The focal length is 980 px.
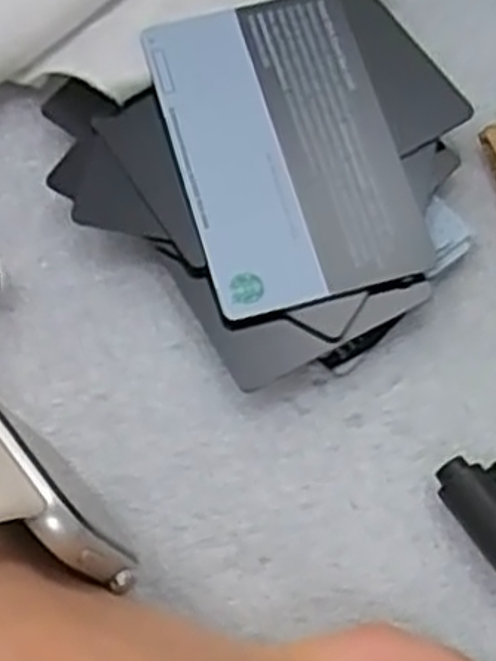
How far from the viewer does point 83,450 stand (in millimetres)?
228

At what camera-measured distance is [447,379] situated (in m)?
0.23

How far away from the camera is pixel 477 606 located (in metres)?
0.21

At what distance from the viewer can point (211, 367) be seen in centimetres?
23.5

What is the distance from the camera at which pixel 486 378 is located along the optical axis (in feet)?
0.76

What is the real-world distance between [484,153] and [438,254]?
0.03 metres

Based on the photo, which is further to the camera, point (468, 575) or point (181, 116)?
point (181, 116)

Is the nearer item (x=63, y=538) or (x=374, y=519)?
(x=63, y=538)

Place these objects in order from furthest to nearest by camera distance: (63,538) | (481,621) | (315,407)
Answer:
(315,407), (481,621), (63,538)

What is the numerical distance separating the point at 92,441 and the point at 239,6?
0.12 meters

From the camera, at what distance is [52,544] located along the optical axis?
0.17m

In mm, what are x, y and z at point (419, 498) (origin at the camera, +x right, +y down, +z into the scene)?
(39, 38, 221)

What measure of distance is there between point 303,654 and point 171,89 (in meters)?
0.14

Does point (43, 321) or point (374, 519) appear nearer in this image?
point (374, 519)

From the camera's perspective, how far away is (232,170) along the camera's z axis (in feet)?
0.79

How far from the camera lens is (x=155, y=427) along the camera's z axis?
0.752 ft

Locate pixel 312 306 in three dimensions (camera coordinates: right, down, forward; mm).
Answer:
(15, -5, 233)

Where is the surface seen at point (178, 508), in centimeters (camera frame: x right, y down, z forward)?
(-1.6, 4.1, 22.2)

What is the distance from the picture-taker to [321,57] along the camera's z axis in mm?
255

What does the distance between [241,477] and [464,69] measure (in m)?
0.13

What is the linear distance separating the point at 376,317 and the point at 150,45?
9.1cm

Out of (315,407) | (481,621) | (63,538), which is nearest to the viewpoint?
(63,538)

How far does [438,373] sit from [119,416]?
7.7cm
